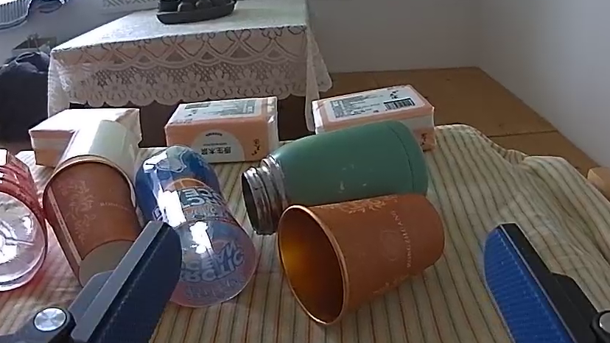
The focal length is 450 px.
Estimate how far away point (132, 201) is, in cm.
29.4
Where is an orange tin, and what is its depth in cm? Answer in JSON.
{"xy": [387, 249], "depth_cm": 23.9}
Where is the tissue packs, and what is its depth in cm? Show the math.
Location: (226, 126)
Edge pixels: (166, 137), (276, 128)
Apparent size = sqrt((276 - 166)^2 + (137 - 128)^2) = 110 px
Actual size ≈ 11.2 cm
Distance = focal length * actual size / apparent size = 450 * 11.2 / 110 = 45.8 cm
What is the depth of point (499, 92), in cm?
158.3
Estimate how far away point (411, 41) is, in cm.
183.3
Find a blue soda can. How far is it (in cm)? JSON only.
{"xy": [202, 233], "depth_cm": 24.5}
